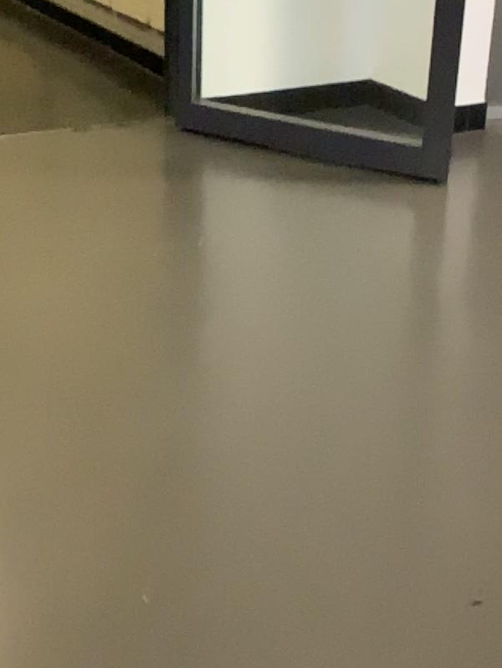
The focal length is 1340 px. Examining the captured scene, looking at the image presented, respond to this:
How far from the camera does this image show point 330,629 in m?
1.97

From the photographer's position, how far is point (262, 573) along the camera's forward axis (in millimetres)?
2093

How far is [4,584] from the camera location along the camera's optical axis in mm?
2046

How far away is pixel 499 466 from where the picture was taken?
2.40 metres

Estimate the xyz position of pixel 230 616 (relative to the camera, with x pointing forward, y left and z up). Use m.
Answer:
(1.99, 0.03, -0.42)

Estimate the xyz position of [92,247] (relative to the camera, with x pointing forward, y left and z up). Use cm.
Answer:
(338, 40, 22)

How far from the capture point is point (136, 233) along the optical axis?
3470 mm

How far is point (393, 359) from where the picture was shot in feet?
9.17

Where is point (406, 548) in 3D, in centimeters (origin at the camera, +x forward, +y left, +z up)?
(216, -25, -35)

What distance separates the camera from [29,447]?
243 cm

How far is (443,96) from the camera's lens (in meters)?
4.33

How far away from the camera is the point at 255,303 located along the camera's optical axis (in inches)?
121
